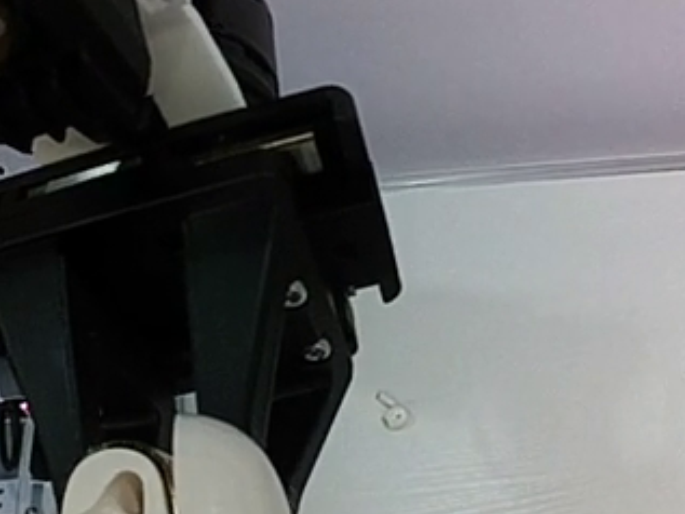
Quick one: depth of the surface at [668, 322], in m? The depth is 0.555 m.
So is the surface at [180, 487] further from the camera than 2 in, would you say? yes
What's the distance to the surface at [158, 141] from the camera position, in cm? The surface at [158, 141] sits about 16.0 cm away.
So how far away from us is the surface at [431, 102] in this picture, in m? 0.668 m.
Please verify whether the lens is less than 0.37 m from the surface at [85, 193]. yes
